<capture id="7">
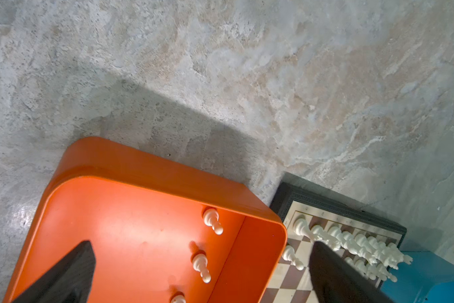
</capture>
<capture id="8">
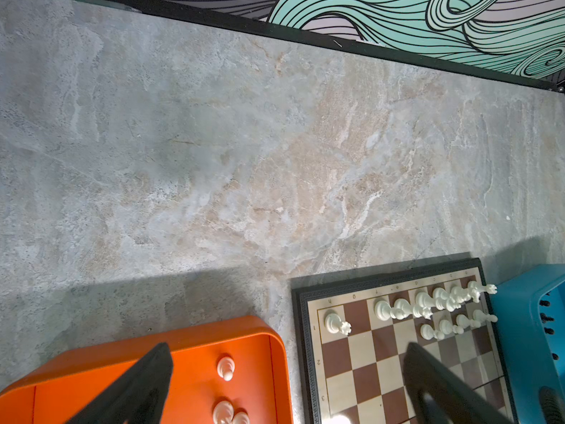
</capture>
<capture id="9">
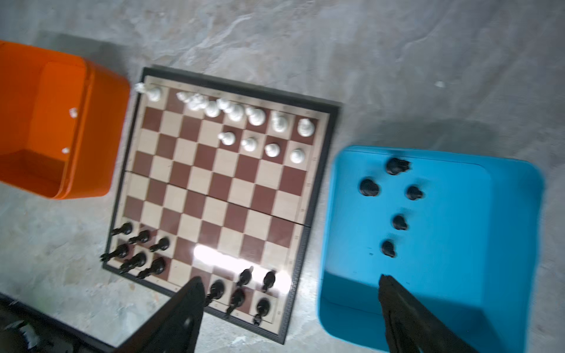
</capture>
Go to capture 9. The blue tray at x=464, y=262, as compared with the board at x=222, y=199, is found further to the right in the image.
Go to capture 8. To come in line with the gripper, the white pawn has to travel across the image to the left.
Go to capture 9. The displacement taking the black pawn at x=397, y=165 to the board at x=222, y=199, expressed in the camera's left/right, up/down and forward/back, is 207mm to the left, 40mm down and 47mm forward.
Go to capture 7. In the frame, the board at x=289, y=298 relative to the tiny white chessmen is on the right.
